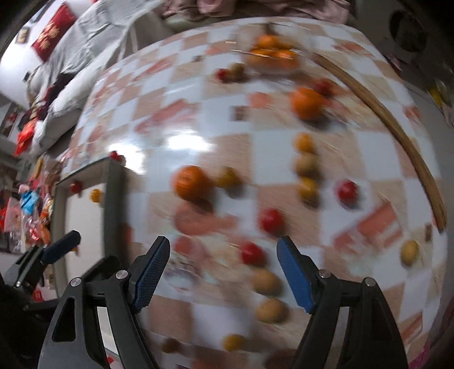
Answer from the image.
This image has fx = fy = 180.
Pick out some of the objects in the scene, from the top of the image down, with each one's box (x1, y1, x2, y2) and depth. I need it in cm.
1. orange fruit: [249, 49, 276, 68], 17.1 cm
2. orange fruit: [272, 50, 299, 70], 16.5 cm
3. red cherry tomato: [216, 68, 228, 83], 20.7 cm
4. red cherry tomato: [313, 78, 334, 97], 16.5 cm
5. orange fruit: [290, 87, 324, 120], 15.1 cm
6. orange fruit: [293, 132, 315, 154], 15.4 cm
7. small yellow fruit: [298, 177, 318, 203], 14.3 cm
8. red cherry tomato: [337, 180, 358, 205], 13.2 cm
9. red cherry tomato: [70, 181, 83, 194], 23.7 cm
10. small yellow fruit: [90, 188, 101, 203], 21.2 cm
11. red cherry tomato: [259, 208, 284, 235], 14.6 cm
12. red cherry tomato: [240, 242, 266, 266], 14.0 cm
13. brown round fruit: [252, 268, 281, 296], 13.2 cm

